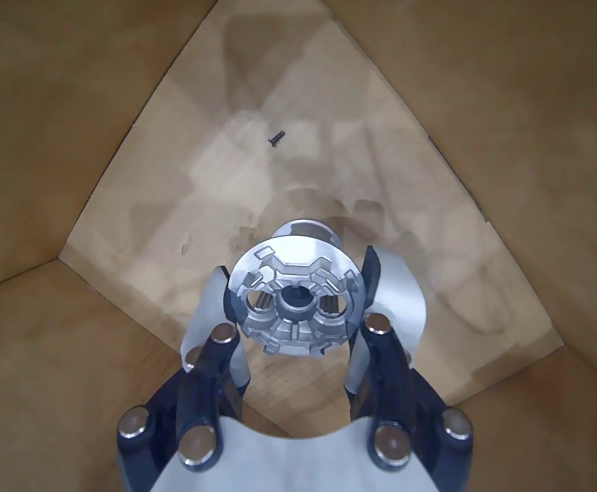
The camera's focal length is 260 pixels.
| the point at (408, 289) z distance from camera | 9.5 cm |
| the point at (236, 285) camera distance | 10.7 cm |
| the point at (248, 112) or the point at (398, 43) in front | the point at (398, 43) |
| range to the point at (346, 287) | 10.3 cm |
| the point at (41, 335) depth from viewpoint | 14.5 cm |
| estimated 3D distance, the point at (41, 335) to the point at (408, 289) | 19.6 cm |
